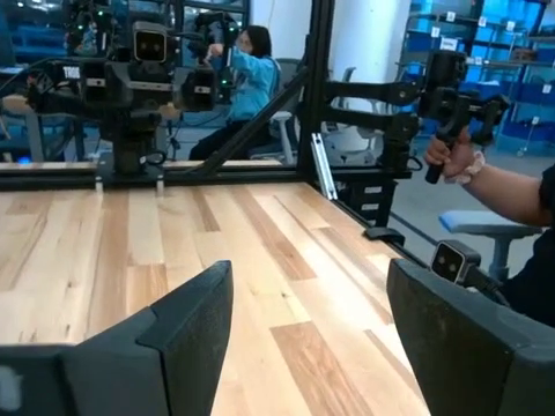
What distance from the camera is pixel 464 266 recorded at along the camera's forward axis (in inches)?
16.99

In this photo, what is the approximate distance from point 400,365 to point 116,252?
1.188 feet

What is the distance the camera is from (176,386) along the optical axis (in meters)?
0.06

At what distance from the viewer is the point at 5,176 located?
671mm

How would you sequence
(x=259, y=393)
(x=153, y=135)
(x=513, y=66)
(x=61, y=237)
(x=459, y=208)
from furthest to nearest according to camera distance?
(x=513, y=66) → (x=459, y=208) → (x=153, y=135) → (x=61, y=237) → (x=259, y=393)

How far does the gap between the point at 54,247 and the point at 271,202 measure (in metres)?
0.35

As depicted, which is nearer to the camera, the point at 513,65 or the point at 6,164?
the point at 6,164

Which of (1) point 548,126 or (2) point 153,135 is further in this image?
(1) point 548,126

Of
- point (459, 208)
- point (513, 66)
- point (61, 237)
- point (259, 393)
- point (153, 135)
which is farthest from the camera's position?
point (513, 66)

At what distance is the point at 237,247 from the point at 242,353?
0.656ft

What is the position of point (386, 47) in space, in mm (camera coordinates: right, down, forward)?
(1255, -1838, 4286)

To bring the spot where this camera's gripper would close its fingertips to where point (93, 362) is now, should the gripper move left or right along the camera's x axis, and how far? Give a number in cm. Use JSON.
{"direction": "left", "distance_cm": 3.1}

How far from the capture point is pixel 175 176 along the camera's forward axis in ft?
2.42

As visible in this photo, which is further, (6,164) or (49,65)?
(6,164)

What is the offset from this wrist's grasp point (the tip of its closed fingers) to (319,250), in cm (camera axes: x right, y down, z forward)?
(4.9, 4.0, 42.6)

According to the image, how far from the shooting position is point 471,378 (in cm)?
6.8

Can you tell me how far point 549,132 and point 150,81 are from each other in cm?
578.8

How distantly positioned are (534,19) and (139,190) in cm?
579.6

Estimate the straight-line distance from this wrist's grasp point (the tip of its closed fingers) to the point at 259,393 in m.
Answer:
0.23

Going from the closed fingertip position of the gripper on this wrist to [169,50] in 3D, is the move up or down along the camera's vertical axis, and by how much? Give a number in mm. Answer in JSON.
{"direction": "up", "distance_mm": 253}

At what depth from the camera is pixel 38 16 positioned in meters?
3.62

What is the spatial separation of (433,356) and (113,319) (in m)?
0.35

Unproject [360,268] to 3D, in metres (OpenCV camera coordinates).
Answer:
(0.109, 0.080, 0.494)

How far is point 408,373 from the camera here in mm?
328

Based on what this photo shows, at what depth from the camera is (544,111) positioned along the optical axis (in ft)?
15.93

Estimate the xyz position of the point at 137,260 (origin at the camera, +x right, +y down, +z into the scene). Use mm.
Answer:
(-176, 66, 468)

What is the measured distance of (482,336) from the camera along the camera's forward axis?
0.212ft
